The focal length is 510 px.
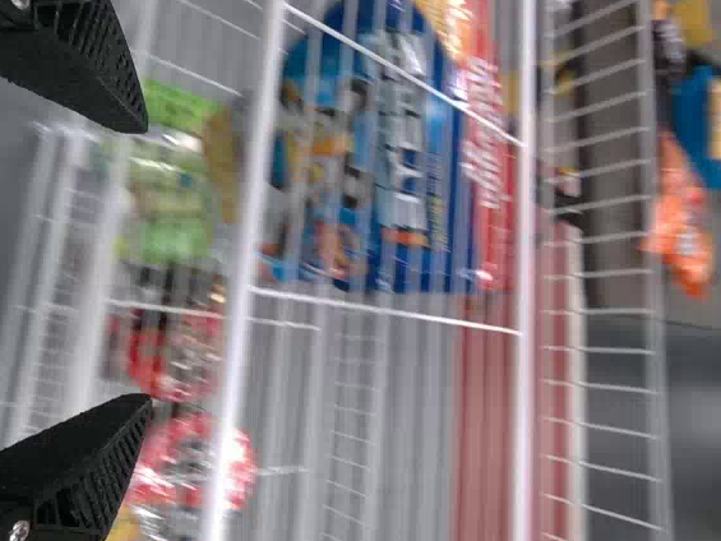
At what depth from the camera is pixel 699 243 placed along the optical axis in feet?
3.50

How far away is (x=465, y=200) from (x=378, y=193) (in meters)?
0.07

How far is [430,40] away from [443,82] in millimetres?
36

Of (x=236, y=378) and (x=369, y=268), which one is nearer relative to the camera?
(x=236, y=378)

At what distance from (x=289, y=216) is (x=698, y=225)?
1.03 metres

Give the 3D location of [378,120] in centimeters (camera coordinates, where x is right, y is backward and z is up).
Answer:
(1.4, -40.9, 12.3)

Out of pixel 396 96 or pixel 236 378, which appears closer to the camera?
pixel 236 378

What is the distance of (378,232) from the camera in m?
0.41

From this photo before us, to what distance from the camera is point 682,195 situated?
3.539 ft

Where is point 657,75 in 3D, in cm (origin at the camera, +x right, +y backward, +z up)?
(70.0, -118.1, 46.0)

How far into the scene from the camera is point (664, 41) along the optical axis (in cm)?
112.0

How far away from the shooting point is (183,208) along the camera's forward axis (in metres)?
0.71

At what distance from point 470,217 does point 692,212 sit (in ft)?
3.06

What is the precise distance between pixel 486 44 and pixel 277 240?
24.9 centimetres

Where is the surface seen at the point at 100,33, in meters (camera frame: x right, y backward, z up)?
(-0.065, -0.122, 0.059)

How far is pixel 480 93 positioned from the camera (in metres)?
0.42

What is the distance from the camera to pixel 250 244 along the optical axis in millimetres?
251

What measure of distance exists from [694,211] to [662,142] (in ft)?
0.55

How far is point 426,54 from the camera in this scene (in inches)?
15.90

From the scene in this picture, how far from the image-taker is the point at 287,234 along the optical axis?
0.44 m

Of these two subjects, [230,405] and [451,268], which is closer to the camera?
[230,405]
